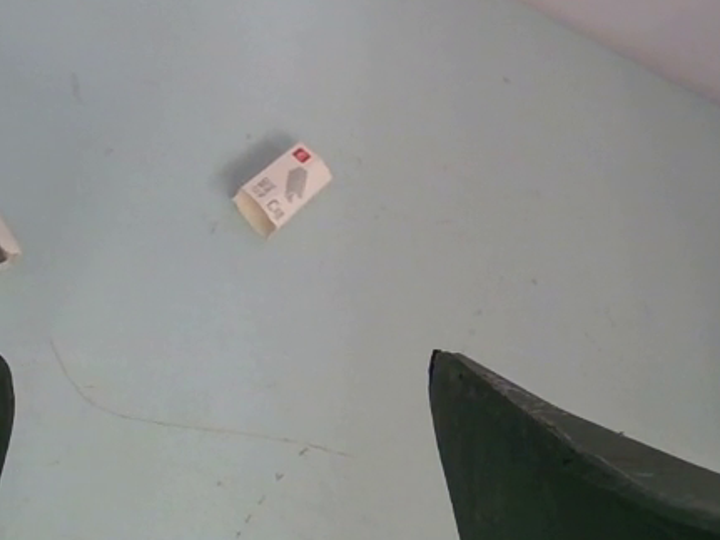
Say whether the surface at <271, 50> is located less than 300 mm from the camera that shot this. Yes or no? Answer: no
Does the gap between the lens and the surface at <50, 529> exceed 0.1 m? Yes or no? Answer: yes
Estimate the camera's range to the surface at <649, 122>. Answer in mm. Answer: 642 mm
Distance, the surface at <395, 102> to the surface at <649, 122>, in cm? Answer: 25.8 cm
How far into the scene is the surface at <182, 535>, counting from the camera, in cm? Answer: 31.9 cm
